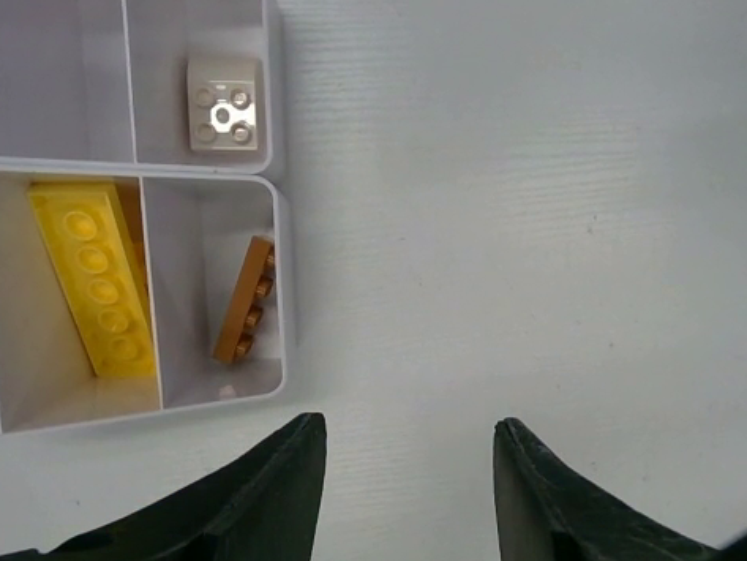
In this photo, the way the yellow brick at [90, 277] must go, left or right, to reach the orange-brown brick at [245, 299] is right.
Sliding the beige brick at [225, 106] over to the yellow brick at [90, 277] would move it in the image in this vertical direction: down.
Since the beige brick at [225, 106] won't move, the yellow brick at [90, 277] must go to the right in the image to meet it.
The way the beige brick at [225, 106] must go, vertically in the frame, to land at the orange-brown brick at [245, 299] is down.
